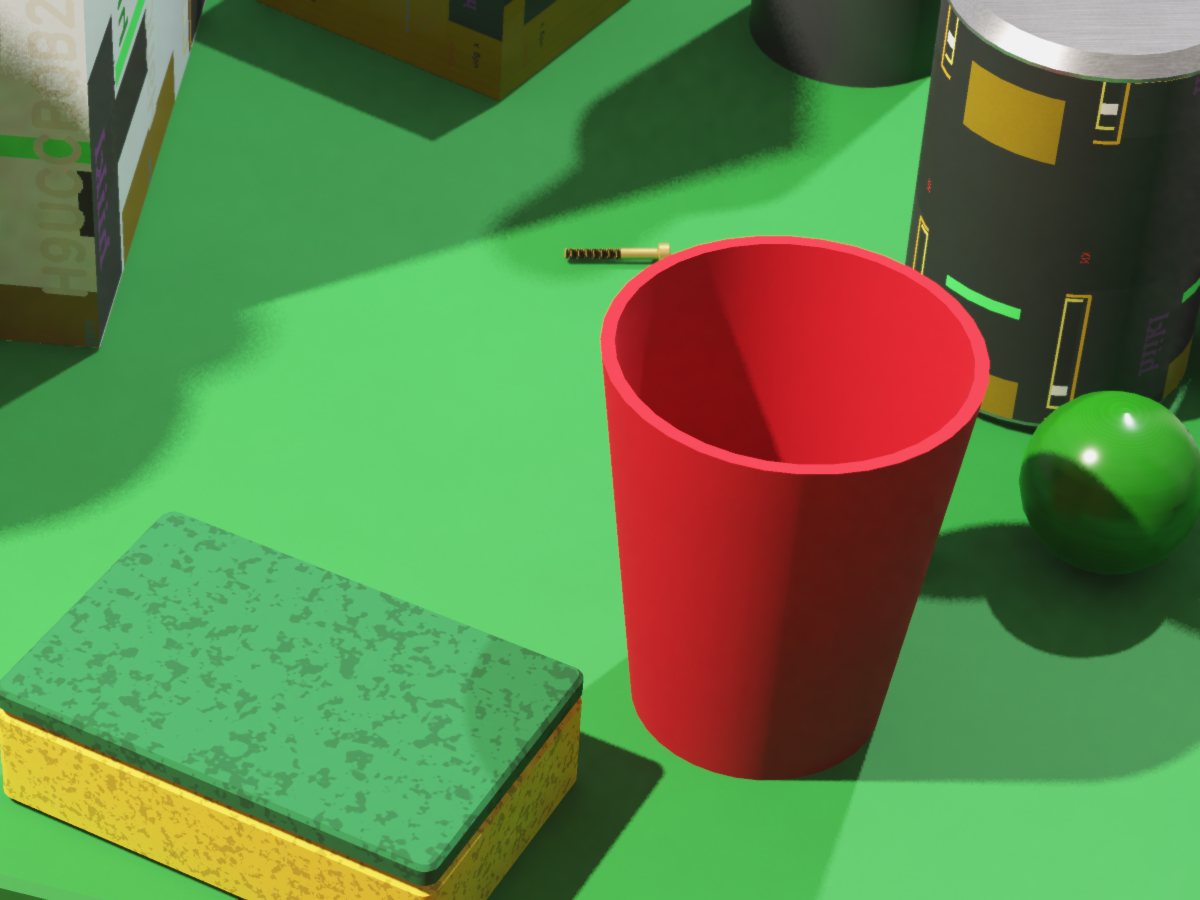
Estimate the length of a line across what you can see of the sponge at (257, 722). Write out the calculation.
Actual span ≈ 11.2 cm
Endpoints: (41, 638), (536, 832)
Span in the image = √((536 − 41)² + (832 − 638)²) = 532 px
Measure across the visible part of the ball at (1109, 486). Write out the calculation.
Actual span ≈ 4.2 cm
Endpoints: (1109, 391), (1109, 573)
Span in the image = 573 − 391 = 182 px
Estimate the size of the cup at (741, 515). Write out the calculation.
Actual span ≈ 11.6 cm
Endpoints: (666, 747), (831, 241)
Span in the image = √((831 − 666)² + (747 − 241)²) = 532 px
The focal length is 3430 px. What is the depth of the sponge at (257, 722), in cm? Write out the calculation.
Distance = focal length × actual span ÷ span in the image = 3430 × 11.2 ÷ 532 = 72.2 cm
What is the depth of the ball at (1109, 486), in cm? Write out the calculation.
Distance = focal length × actual span ÷ span in the image = 3430 × 4.2 ÷ 182 = 79.2 cm
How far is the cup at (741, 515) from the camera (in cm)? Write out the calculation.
Distance = focal length × actual span ÷ span in the image = 3430 × 11.6 ÷ 532 = 74.8 cm
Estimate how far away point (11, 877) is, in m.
0.713
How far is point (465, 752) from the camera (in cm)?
70.2
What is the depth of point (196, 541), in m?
0.748
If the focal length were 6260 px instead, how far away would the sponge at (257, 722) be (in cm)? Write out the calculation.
Distance = focal length × actual span ÷ span in the image = 6260 × 11.2 ÷ 532 = 131.8 cm
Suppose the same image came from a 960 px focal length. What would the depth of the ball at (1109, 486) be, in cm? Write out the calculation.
Distance = focal length × actual span ÷ span in the image = 960 × 4.2 ÷ 182 = 22.2 cm
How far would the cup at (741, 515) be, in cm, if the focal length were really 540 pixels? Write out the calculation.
Distance = focal length × actual span ÷ span in the image = 540 × 11.6 ÷ 532 = 11.8 cm
